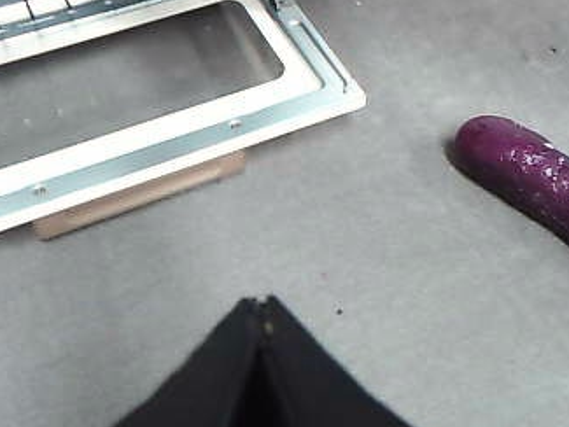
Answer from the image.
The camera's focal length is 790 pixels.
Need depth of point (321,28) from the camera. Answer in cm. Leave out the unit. 59.3
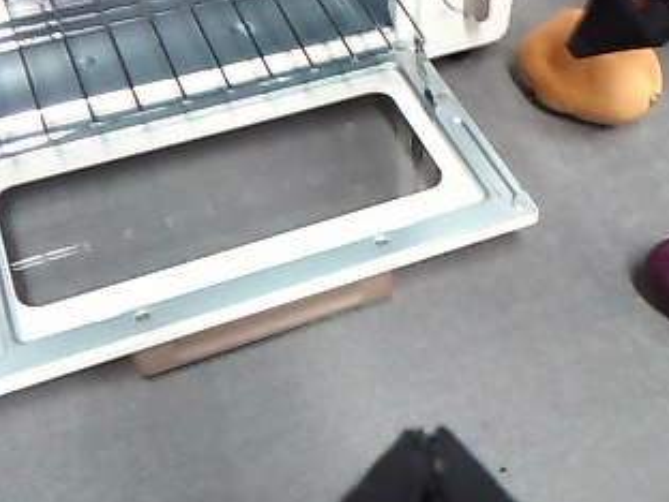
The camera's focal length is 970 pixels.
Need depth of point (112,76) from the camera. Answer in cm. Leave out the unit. 58.1
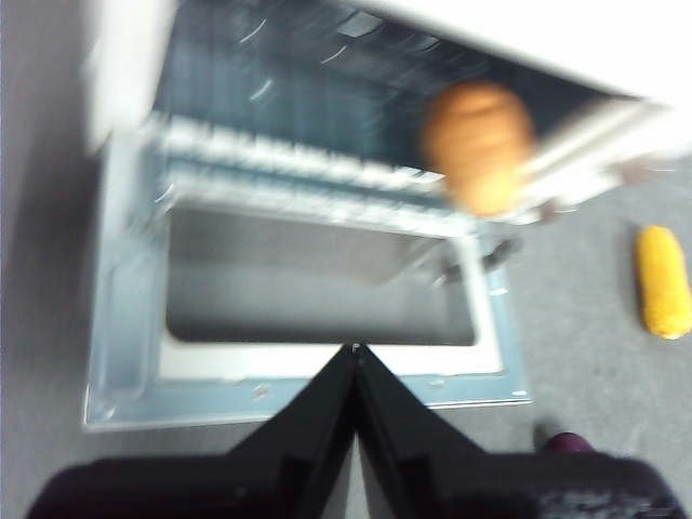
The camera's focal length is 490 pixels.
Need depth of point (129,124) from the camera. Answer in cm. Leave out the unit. 27.2
